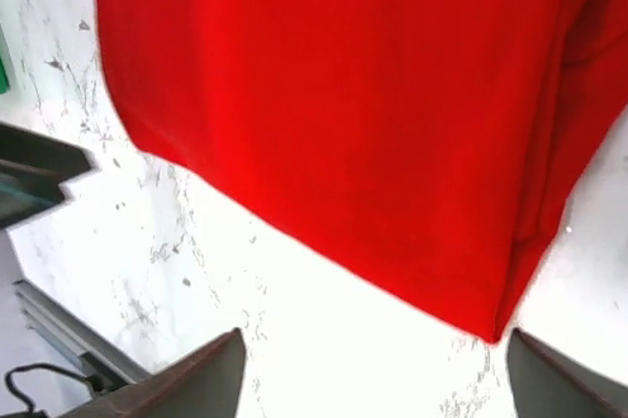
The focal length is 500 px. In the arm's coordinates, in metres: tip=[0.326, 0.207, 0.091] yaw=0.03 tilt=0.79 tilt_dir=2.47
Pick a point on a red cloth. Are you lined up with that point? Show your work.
Red cloth: pixel (407, 119)
Where the gripper would land if it went straight down: (467, 284)
Error right in the picture ≈ -0.023 m
Error up in the picture ≈ 0.061 m
Picture right, in the arm's axes = (cos(yaw), sin(yaw)) = (cos(0.03), sin(0.03)) = (1.000, 0.030)
Picture up, in the arm's axes = (-sin(yaw), cos(yaw)) = (-0.030, 1.000)
Move = error right * picture right + error up * picture up = -0.023 * (1.000, 0.030) + 0.061 * (-0.030, 1.000) = (-0.025, 0.060) m
Goal = tip + move = (0.326, 0.207) + (-0.025, 0.060) = (0.301, 0.267) m
Distance to move = sqrt((-0.025)^2 + 0.060^2) = 0.065 m
Lined up (within 0.02 m)? 0.065 >= 0.02, so no
